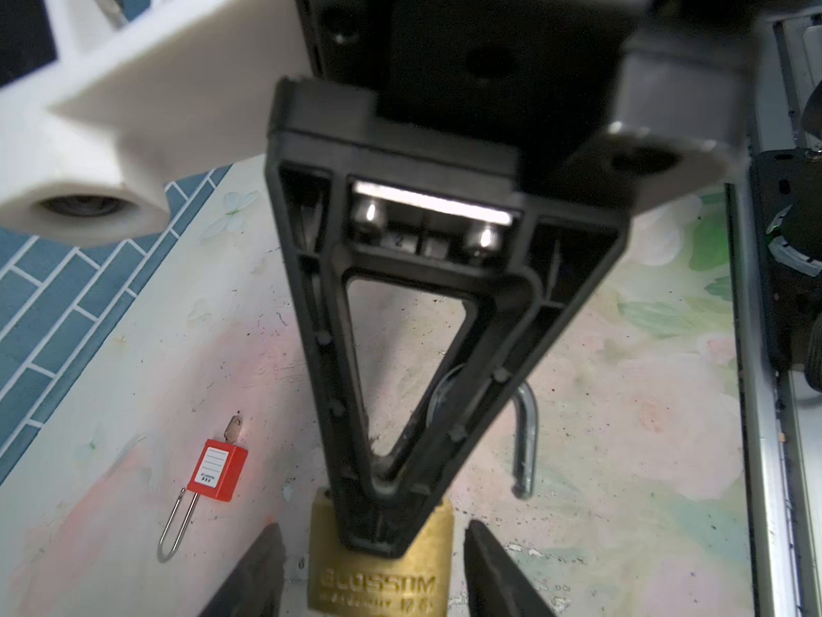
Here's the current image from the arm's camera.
If the camera focused exactly on the brass padlock at (382, 587), would the red padlock at (218, 469) be blurred because it lies in front of the focus or behind the focus? Answer: behind the focus
Which direction should the red padlock at (218, 469) be pushed, toward the camera or away from the camera, so it ends up the same distance from the lens as the brass padlock at (382, 587)? Answer: toward the camera
Which edge of the image, right or left, should be trimmed inward to remove the brass padlock at (382, 587) while keeping the red padlock at (218, 469)? Answer: right
To nest the brass padlock at (382, 587) onto the red padlock at (218, 469), which horizontal direction must the brass padlock at (382, 587) move as the camera sees it: left or right? Answer: left
